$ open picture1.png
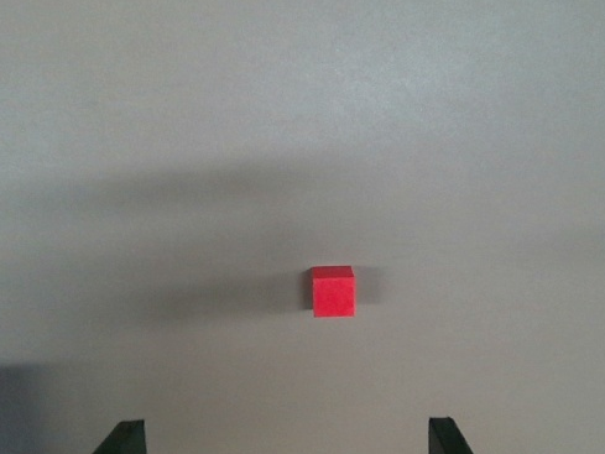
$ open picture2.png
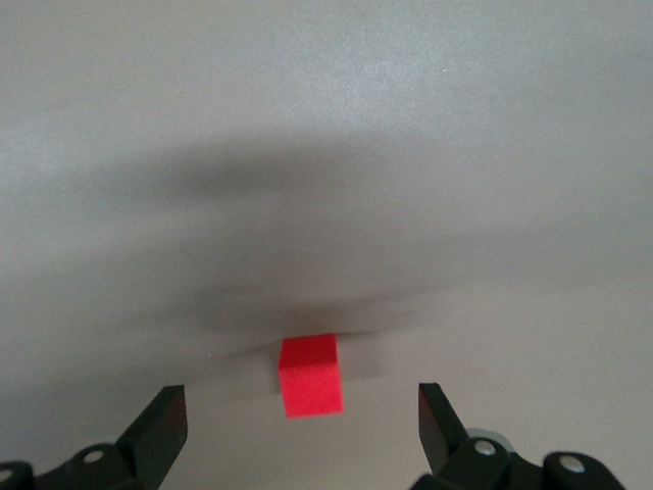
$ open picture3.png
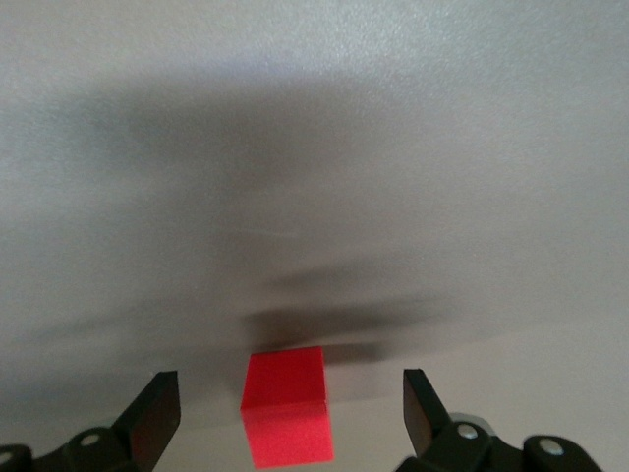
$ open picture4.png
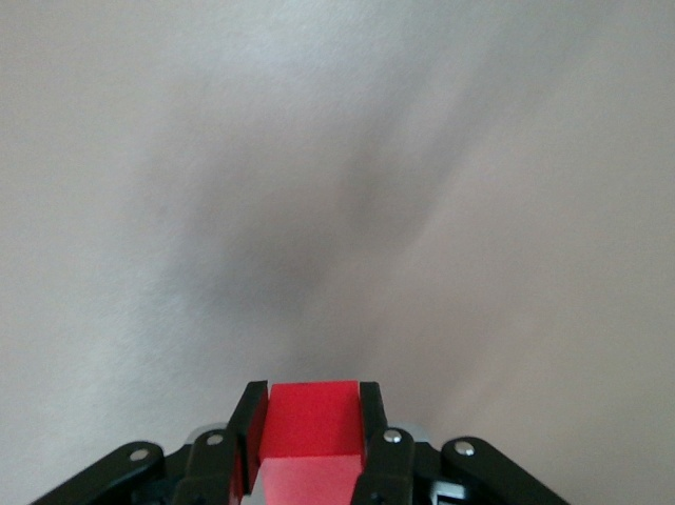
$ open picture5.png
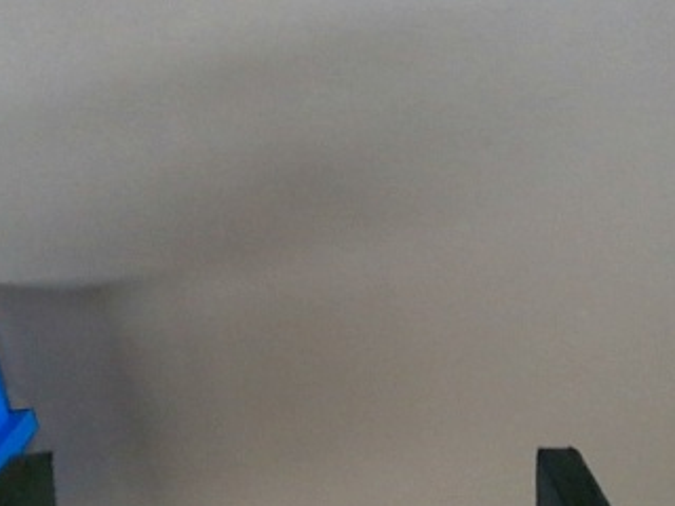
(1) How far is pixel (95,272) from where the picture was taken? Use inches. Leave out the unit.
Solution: 25.0
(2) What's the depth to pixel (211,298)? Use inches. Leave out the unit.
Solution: 25.0
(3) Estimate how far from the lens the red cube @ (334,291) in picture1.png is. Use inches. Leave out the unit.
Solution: 15.6
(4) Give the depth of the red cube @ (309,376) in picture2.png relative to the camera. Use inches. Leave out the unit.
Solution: 9.0
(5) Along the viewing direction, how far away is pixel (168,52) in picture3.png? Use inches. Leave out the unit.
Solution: 5.2
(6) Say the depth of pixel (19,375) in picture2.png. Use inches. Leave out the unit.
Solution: 10.2
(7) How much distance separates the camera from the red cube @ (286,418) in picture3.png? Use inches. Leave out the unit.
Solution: 6.1
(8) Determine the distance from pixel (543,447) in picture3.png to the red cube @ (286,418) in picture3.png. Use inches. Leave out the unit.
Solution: 3.7
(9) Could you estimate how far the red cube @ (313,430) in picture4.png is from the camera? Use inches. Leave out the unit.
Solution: 5.6
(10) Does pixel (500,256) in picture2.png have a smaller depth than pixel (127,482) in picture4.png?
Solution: nope
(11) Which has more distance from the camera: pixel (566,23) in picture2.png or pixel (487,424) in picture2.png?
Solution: pixel (487,424) in picture2.png
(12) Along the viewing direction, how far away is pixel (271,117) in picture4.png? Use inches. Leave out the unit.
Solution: 8.6
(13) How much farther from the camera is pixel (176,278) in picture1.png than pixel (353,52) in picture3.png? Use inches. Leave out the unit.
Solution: 11.6
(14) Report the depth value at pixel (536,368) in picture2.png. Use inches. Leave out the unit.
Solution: 10.5
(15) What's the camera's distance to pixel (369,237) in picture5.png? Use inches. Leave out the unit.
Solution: 23.9
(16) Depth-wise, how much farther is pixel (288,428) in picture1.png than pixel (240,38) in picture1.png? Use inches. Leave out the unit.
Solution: 2.8
